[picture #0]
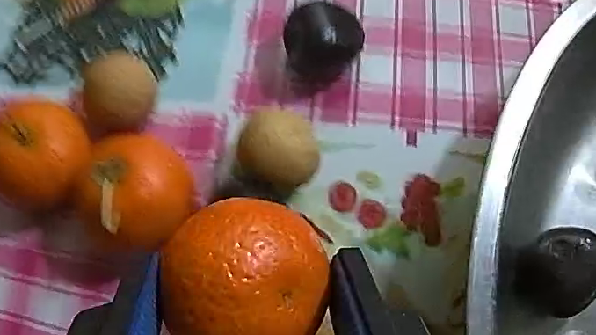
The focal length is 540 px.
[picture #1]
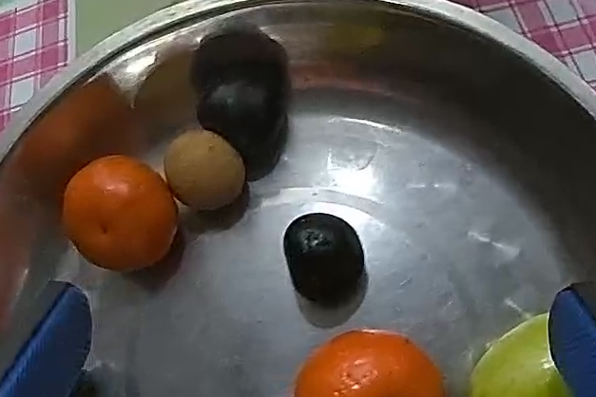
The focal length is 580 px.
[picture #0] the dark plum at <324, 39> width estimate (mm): 28
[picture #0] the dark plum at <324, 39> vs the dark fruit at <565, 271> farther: dark plum
